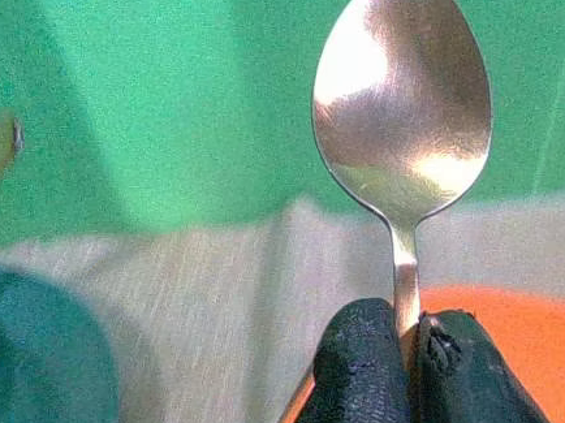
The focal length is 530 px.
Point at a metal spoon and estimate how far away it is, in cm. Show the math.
Pixel: (400, 113)
Endpoints: (336, 180), (492, 111)
Span in pixels = √((492 - 336)² + (180 - 111)²) = 171 px
Actual span ≈ 4.0 cm
Depth = focal length × actual span / span in pixels = 530 × 4.0 / 171 = 12.4 cm
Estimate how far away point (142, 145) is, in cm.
26.3
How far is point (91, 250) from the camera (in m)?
0.29
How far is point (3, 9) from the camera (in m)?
0.22
